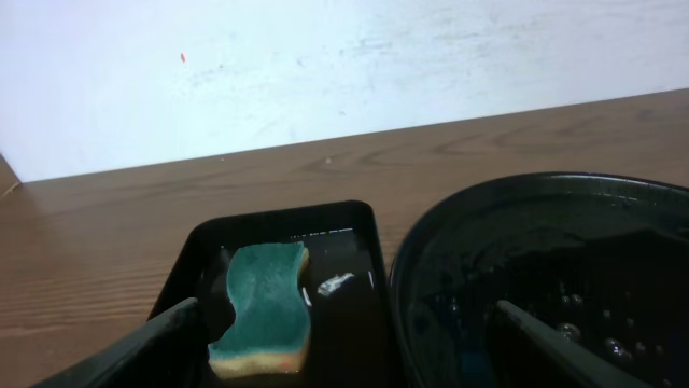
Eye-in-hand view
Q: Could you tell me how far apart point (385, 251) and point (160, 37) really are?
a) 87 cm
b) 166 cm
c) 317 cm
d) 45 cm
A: d) 45 cm
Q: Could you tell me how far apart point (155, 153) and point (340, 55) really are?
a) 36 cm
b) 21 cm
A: a) 36 cm
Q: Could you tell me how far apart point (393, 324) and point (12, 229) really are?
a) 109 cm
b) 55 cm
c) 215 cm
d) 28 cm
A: b) 55 cm
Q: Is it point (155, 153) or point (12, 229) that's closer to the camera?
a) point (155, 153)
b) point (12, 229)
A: b) point (12, 229)
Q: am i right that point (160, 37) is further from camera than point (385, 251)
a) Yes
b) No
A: a) Yes
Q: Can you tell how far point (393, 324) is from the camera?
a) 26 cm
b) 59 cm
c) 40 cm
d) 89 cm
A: a) 26 cm
